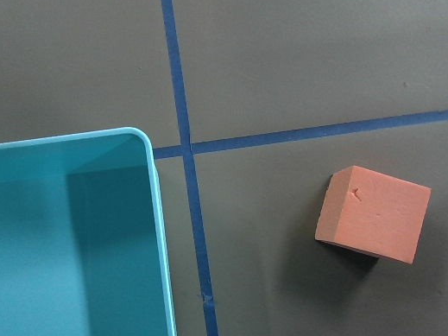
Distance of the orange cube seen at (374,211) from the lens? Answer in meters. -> The depth is 0.306 meters.
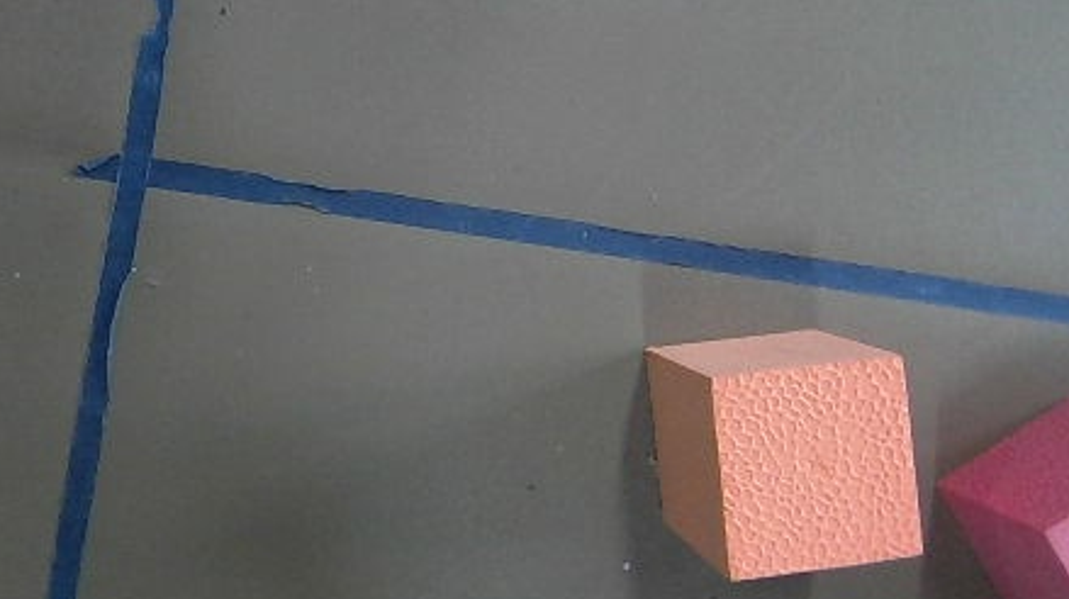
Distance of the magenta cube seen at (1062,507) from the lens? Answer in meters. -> The depth is 0.344 meters.
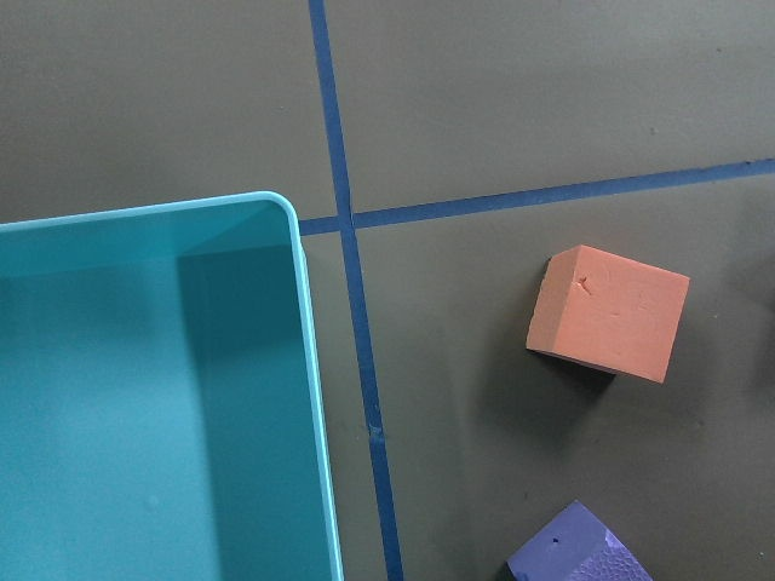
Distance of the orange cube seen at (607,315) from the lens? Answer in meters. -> The depth is 0.305 meters.
